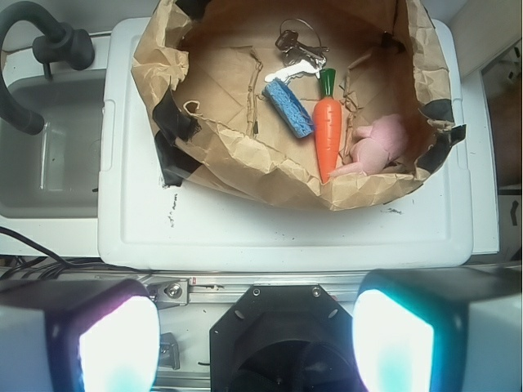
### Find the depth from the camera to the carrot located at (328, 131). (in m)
0.285 meters

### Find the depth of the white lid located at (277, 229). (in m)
0.296 meters

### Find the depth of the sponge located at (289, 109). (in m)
0.283 meters

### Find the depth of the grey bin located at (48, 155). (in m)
0.330 meters

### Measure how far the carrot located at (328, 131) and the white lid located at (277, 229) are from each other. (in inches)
4.7 inches

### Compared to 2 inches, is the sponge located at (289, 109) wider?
no

